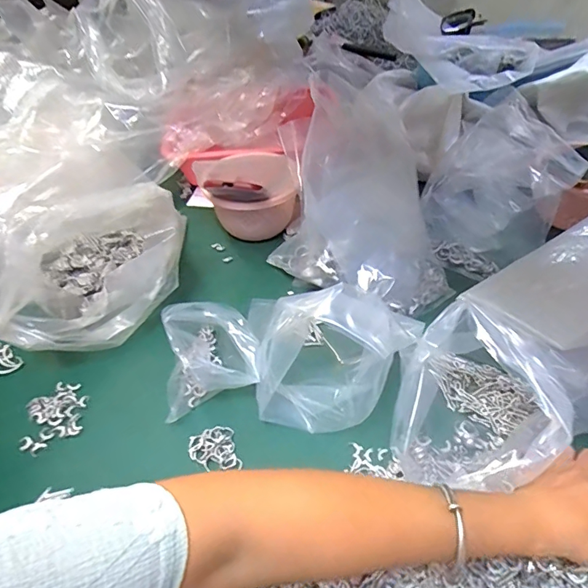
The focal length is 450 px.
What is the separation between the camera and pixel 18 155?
2.014 ft

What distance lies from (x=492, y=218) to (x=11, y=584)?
27.66 inches

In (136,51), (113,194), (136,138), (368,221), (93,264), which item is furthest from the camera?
(136,51)

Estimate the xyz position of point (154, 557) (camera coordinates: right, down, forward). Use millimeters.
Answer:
(-68, 128, 219)

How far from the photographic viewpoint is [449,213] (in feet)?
2.202

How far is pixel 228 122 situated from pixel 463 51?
0.407 metres

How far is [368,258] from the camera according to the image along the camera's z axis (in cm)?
56.3

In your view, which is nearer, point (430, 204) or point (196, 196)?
point (430, 204)

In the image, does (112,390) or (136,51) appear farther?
(136,51)

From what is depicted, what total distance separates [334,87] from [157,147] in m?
0.383

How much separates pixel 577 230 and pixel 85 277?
2.032 ft

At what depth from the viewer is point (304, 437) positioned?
463mm

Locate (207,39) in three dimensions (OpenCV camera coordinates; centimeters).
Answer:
(-14.5, -42.9, 75.8)

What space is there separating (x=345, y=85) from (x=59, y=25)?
2.125ft

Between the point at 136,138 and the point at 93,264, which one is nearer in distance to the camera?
the point at 93,264

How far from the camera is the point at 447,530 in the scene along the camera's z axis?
0.957 feet

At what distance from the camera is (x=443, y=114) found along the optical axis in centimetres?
69.5

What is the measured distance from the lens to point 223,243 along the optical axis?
2.250 ft

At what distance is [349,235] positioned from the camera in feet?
1.824

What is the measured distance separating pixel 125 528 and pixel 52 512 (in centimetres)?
3.5

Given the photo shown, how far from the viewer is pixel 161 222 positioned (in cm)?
53.4

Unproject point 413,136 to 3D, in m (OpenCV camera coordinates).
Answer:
(0.194, -0.255, 0.730)

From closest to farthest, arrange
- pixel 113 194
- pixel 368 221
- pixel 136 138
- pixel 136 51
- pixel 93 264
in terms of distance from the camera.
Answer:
1. pixel 113 194
2. pixel 368 221
3. pixel 93 264
4. pixel 136 138
5. pixel 136 51
